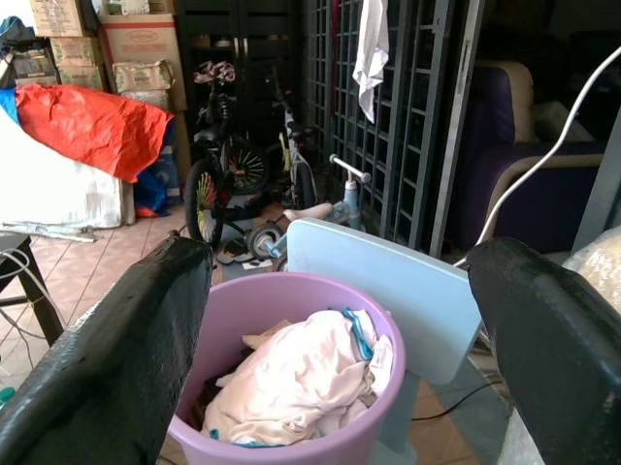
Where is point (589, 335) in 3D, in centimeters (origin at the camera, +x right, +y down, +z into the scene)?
(4.4, 1.7, 6.2)

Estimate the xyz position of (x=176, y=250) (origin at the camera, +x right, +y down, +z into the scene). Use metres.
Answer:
(-0.029, 0.005, 0.084)

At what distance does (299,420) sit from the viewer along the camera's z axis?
0.443 metres

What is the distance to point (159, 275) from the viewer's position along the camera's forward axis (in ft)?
0.234

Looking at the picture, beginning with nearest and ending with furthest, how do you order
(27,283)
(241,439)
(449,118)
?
(241,439) < (27,283) < (449,118)

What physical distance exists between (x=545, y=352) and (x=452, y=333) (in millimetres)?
523

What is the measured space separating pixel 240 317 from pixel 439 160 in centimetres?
108.1

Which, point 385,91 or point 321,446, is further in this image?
point 385,91

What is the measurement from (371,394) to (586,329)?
468 mm

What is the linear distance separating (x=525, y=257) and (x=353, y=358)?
474mm

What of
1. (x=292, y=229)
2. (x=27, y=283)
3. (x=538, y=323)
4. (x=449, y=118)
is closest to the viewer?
(x=538, y=323)

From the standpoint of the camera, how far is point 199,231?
165.7cm

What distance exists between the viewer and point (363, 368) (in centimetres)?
51.6

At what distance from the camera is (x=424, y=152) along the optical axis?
139.1cm

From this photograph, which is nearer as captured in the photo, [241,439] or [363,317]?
[241,439]

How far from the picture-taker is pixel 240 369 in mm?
557

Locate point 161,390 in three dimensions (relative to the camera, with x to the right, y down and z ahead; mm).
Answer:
(-27, 29, 71)

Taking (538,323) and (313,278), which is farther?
(313,278)

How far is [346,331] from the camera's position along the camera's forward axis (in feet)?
1.813

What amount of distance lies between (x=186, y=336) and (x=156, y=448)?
0.020m

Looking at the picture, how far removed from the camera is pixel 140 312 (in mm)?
64

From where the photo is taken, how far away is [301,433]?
43.6cm

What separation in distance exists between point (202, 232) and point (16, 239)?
712 millimetres
